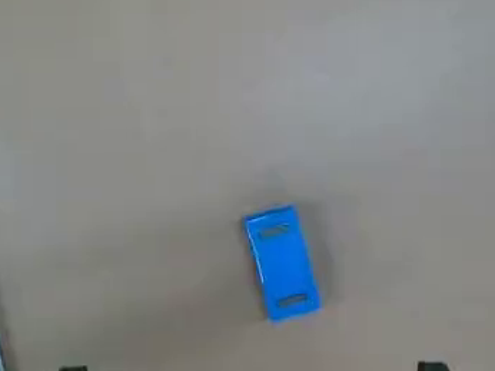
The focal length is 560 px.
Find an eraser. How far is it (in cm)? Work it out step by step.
Pixel: (283, 261)
Endpoints: (268, 209), (296, 317)
Size in the image = √((296 − 268)² + (317 − 209)²) = 112 px
Real size ≈ 11.3 cm
Depth = focal length × real size ÷ size in the image = 560 × 11.3 ÷ 112 = 56.5 cm
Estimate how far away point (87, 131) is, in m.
0.578
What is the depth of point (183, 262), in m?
0.585
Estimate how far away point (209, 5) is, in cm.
57.0
